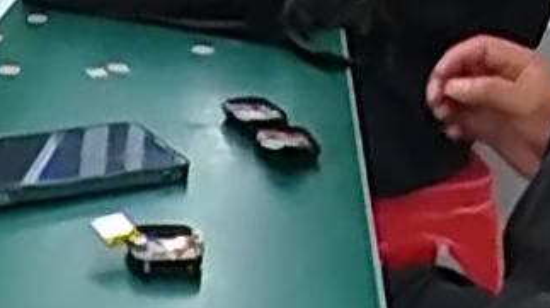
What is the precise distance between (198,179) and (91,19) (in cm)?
34.6

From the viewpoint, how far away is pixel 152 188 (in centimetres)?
68.9

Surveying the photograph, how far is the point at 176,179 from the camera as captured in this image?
704 millimetres

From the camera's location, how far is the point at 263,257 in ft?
2.016

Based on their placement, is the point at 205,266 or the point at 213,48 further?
the point at 213,48

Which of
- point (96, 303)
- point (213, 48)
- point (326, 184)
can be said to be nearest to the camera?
point (96, 303)

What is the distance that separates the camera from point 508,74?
35.51 inches

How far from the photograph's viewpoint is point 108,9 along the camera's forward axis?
102.0 cm

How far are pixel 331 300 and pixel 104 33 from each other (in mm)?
468

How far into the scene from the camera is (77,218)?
642mm

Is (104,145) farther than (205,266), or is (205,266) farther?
(104,145)

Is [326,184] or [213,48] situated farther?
[213,48]

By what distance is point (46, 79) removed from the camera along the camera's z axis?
2.794ft

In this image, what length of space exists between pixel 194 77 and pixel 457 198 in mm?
703

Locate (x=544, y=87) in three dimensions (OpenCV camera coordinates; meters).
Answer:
(0.200, -0.049, 0.904)

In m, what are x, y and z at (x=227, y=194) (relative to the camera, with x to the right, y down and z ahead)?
(-0.028, 0.024, 0.686)

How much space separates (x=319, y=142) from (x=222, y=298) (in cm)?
21.8

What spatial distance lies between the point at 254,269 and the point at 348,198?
0.110 m

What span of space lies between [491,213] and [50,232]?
1.015 meters

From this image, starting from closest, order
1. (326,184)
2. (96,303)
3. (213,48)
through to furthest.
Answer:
(96,303)
(326,184)
(213,48)

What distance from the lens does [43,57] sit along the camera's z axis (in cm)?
89.5

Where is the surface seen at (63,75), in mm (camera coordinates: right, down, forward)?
(-158, -59, 873)

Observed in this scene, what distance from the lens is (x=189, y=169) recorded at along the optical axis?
71.2 centimetres
